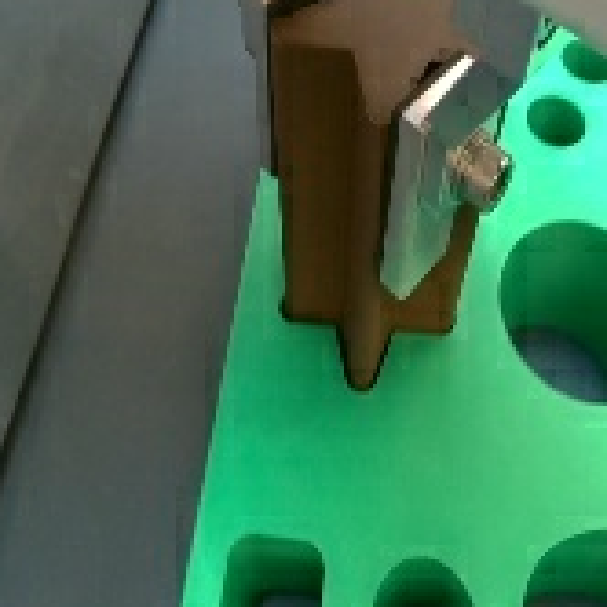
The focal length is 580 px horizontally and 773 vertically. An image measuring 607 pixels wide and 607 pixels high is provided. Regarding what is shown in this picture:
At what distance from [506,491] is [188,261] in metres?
0.160

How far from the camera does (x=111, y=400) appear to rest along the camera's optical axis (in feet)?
0.755

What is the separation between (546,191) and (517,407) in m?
0.065

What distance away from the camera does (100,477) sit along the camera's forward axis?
21.6cm

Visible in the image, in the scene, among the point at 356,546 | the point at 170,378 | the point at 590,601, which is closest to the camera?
the point at 356,546

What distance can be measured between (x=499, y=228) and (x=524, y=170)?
2.2 cm

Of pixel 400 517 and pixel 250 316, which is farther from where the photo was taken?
pixel 250 316

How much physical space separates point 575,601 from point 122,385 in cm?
17.4

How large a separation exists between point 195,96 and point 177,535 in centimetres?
17.9

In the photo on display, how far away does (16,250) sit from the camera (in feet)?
0.797

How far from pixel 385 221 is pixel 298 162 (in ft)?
0.082

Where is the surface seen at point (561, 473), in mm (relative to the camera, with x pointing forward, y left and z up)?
(150, -69, -34)

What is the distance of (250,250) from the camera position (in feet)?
0.624

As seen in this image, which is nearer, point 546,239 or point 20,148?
point 546,239

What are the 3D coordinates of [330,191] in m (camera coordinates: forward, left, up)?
(0.141, -0.007, 0.021)

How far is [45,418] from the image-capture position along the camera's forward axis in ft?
0.751

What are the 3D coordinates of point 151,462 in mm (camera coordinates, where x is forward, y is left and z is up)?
(217, 57, -45)

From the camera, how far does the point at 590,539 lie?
0.147 m

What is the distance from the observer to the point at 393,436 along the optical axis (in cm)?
15.5

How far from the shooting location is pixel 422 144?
0.354 feet

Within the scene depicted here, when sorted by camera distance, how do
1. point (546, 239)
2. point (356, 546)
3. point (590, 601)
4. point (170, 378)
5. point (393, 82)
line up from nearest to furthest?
point (393, 82) < point (356, 546) < point (590, 601) < point (546, 239) < point (170, 378)

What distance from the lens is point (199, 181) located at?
0.280m
